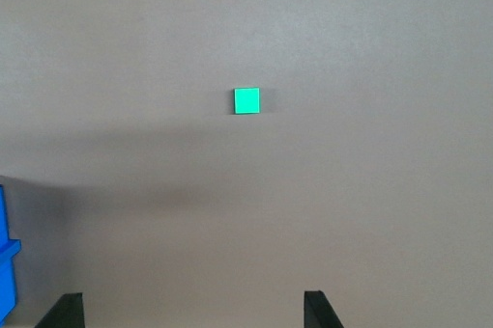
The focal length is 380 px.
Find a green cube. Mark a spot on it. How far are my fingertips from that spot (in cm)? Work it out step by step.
Where the fingertips would meet: at (194, 298), depth ≈ 16.4 cm
Green cube: at (246, 97), depth ≈ 54.8 cm
Forward = object depth - fingertip depth = 54.8 - 16.4 = 38.4 cm
Right of the fingertips ≈ 5.0 cm
Down from the fingertips ≈ -15.5 cm
Straight-line distance = sqrt(forward^2 + right^2 + down^2) = sqrt(38.4^2 + 5.0^2 + (-15.5)^2) = 41.7 cm
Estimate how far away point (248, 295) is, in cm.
65.0
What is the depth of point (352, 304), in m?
0.645
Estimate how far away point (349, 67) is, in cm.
54.9
